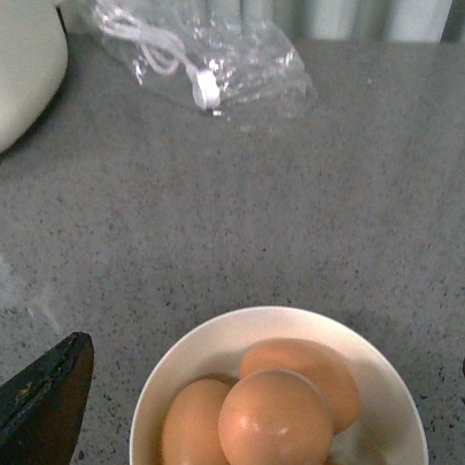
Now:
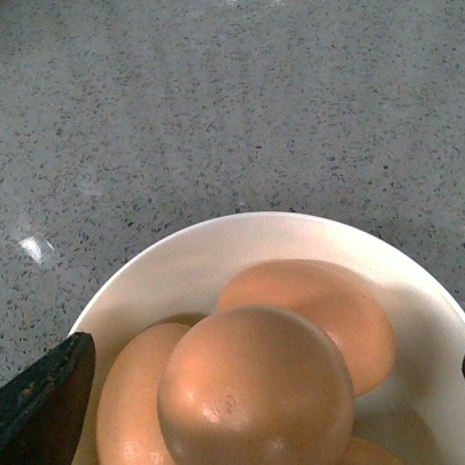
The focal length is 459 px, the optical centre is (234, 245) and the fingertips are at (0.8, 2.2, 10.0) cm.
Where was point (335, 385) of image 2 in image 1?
[323, 418]
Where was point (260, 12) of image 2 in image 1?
[265, 141]
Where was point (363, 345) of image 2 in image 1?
[339, 397]
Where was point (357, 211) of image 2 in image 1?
[335, 304]
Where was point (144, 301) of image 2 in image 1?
[189, 364]
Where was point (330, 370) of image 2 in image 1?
[320, 409]
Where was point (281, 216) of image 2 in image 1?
[285, 309]
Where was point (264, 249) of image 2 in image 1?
[273, 331]
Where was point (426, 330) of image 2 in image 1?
[379, 392]
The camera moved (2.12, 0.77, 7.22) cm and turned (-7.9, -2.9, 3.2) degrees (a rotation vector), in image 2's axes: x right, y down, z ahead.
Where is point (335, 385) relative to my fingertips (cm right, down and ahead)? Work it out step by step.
Match in image 1: (323, 418)
Lens distortion: small
With the camera's turn undone = (323, 418) rotated by (7.9, 2.9, -3.2) degrees = (351, 345)
Disparity in y = 345 − 385 = -40 px
Pixels from centre = 345 − 245 = 100 px
Depth = (focal length × move down − pixels from centre × move ahead) / disparity = (459 × 0.77 − 100 × 7.22) / (-40) = (353.43 − 722) / (-40) = -368.57 / (-40) = 9.2 cm
Right of the camera = (x − centre x) × depth / focal length = (335 − 234) × 9.2 / 459 = 2.0 cm
Down from the camera = (y − centre y) × depth / focal length = (385 − 245) × 9.2 / 459 = 2.8 cm
Offset = (right, down, depth) − fingertips = (2.0, 2.8, 9.2) − (0.8, 2.2, 10.0) = (1.2, 0.6, -0.8) cm
Would closing now pinch that exact spot? yes
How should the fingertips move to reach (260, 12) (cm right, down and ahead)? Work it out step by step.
Match in image 1: (265, 141)
Lens distortion: small
With the camera's turn undone = (265, 141) rotated by (7.9, 2.9, -3.2) degrees = (282, 69)
Disparity in y = 69 − 12 = 57 px
Pixels from centre = 69 − 245 = -176 px
Depth = (focal length × move down − pixels from centre × move ahead) / disparity = (459 × 0.77 − (-176) × 7.22) / 57 = (353.43 − (-1270.72)) / 57 = 1624.15 / 57 = 28.5 cm
Right of the camera ≈ 1.6 cm
Down from the camera ≈ -14.7 cm
Offset = (right, down, depth) − fingertips = (1.6, -14.7, 28.5) − (0.8, 2.2, 10.0) = (0.8, -16.9, 18.5) cm
Would closing now pinch that exact spot? no
